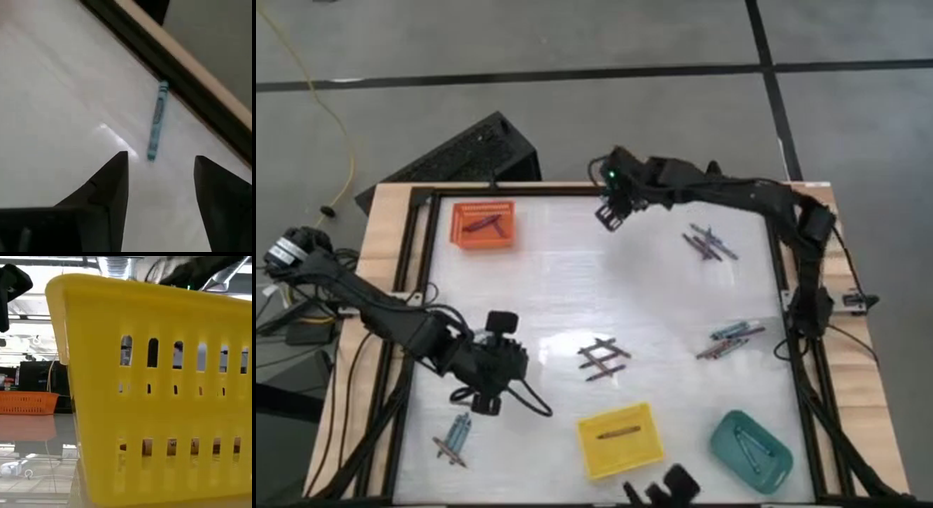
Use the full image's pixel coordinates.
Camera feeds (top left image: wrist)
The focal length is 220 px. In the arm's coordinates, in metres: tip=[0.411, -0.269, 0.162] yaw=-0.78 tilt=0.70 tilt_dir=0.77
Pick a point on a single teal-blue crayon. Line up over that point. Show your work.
Single teal-blue crayon: pixel (155, 129)
Going straight down, the gripper lands at: (149, 188)
Offset right in the image ≈ 0.006 m
Offset up in the image ≈ 0.062 m
Image right, in the arm's axes = (cos(yaw), sin(yaw)) = (cos(-0.78), sin(-0.78)) = (0.711, -0.703)
Image up, in the arm's axes = (-sin(yaw), cos(yaw)) = (0.703, 0.711)
Move = offset right × image right + offset up × image up = 0.006 × (0.711, -0.703) + 0.062 × (0.703, 0.711) = (0.048, 0.040) m
New position = tip + move = (0.411, -0.269) + (0.048, 0.040) = (0.459, -0.229) m
Length of the move = √(0.048² + 0.040²) = 0.062 m
Lined up before moving (within 0.02 m)? 0.062 ≥ 0.02, so no
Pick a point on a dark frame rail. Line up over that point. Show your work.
Dark frame rail: pixel (195, 91)
Going straight down, the gripper lands at: (149, 188)
Offset right in the image ≈ 0.050 m
Offset up in the image ≈ 0.103 m
Image right, in the arm's axes = (cos(yaw), sin(yaw)) = (cos(-0.78), sin(-0.78)) = (0.711, -0.703)
Image up, in the arm's axes = (-sin(yaw), cos(yaw)) = (0.703, 0.711)
Move = offset right × image right + offset up × image up = 0.050 × (0.711, -0.703) + 0.103 × (0.703, 0.711) = (0.108, 0.038) m
New position = tip + move = (0.411, -0.269) + (0.108, 0.038) = (0.519, -0.231) m
Length of the move = √(0.108² + 0.038²) = 0.114 m
Lined up before moving (within 0.02 m)? 0.114 ≥ 0.02, so no
